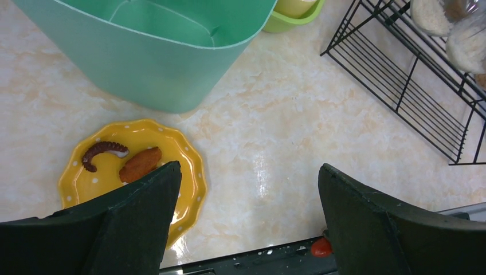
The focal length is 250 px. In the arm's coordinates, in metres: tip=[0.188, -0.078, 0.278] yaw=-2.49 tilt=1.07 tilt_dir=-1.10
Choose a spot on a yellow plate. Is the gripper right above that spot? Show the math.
Yellow plate: at (189, 166)
Where the gripper would land: (195, 176)
Offset right in the picture ≈ -0.010 m
Offset up in the picture ≈ 0.016 m
Picture right, in the arm's axes = (cos(yaw), sin(yaw)) = (cos(-2.49), sin(-2.49)) = (-0.795, -0.606)
Picture up, in the arm's axes = (-sin(yaw), cos(yaw)) = (0.606, -0.795)
Move = offset right × picture right + offset up × picture up = -0.010 × (-0.795, -0.606) + 0.016 × (0.606, -0.795) = (0.018, -0.007) m
New position = tip + move = (0.188, -0.078) + (0.018, -0.007) = (0.206, -0.085) m
Length of the move = √(0.018² + (-0.007)²) = 0.019 m
Lined up (within 0.02 m)? 0.019 < 0.02, so yes
